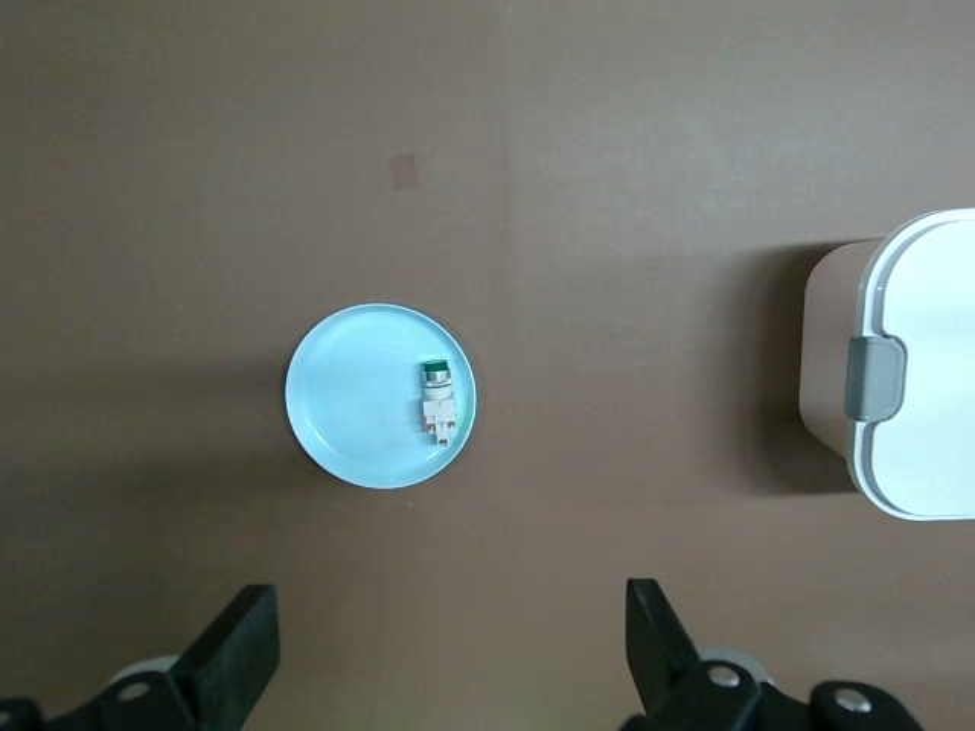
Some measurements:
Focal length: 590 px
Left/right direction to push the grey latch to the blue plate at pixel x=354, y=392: left.
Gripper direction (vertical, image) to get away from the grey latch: down.
